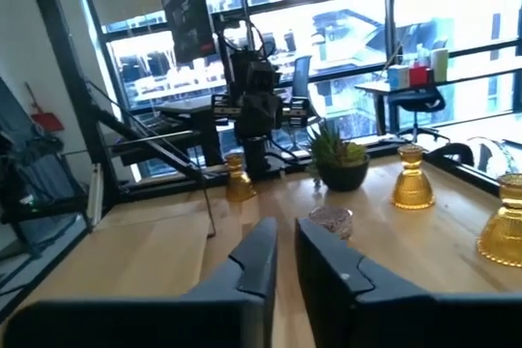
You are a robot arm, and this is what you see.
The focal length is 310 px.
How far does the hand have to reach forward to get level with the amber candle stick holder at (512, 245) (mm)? 201mm
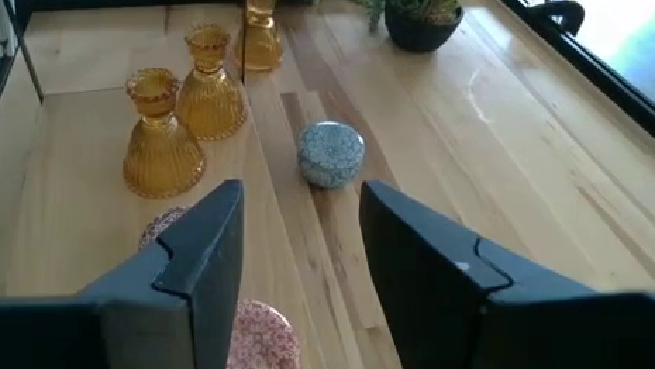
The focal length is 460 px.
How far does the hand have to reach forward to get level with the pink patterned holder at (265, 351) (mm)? 91mm
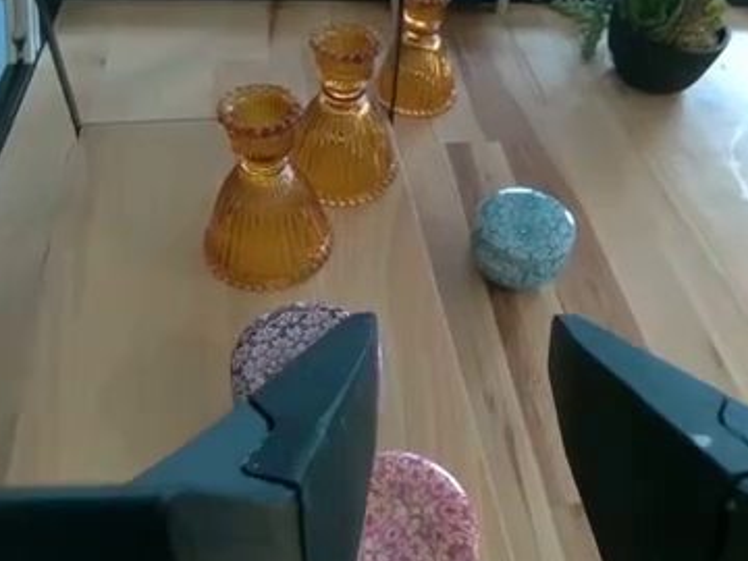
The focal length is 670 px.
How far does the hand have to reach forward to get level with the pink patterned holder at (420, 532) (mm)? 84mm
